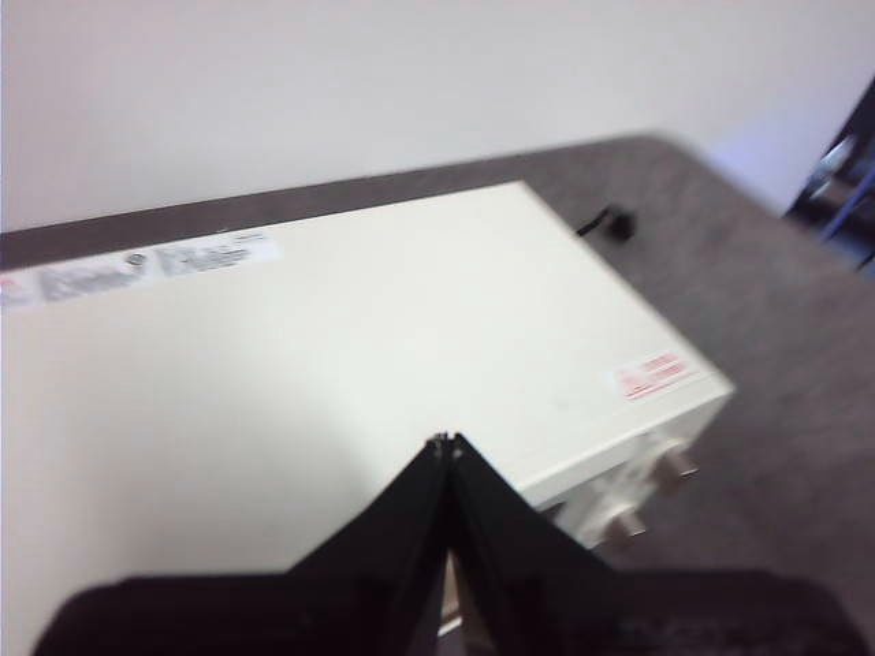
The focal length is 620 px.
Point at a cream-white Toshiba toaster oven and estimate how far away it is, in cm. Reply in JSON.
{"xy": [343, 343], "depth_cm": 31.1}
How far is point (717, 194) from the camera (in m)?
0.910
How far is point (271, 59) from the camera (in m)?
0.609
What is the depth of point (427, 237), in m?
0.384
